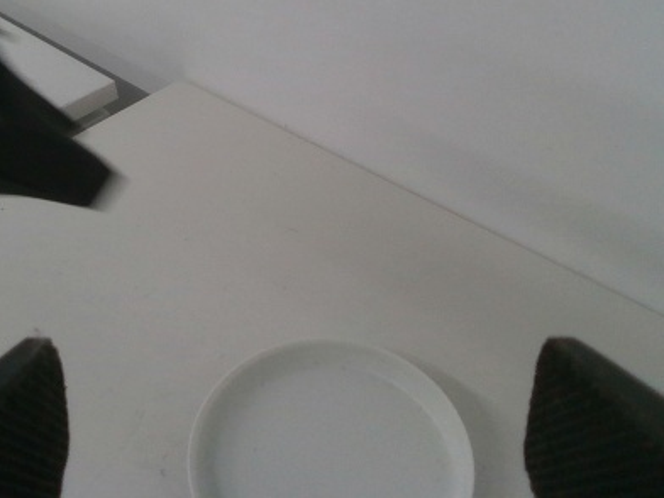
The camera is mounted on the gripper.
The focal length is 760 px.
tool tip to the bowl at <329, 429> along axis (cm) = 34.8
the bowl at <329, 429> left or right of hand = right
